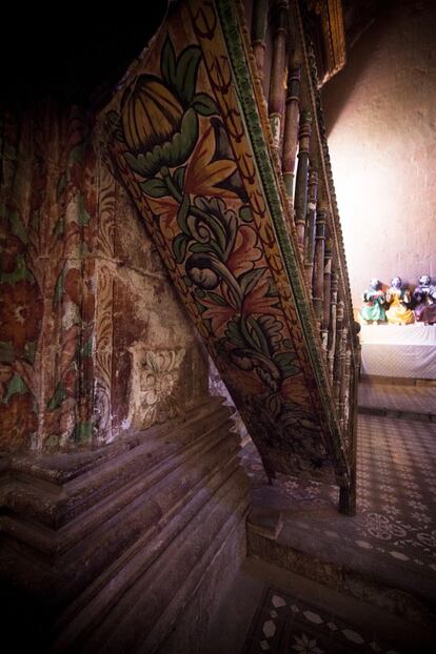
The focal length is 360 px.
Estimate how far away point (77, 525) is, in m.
1.254
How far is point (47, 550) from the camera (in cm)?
117.2
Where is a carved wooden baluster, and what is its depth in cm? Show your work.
Location: (302, 177)
Opposite edges: (301, 252), (305, 110)
Apparent size = √((305 - 301)² + (252 - 110)²) = 142 px
Physical size ≈ 65.0 cm
Distance from the camera = focal length × physical size / apparent size = 360 × 65.0 / 142 = 164.8 cm
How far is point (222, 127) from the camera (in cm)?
118.9
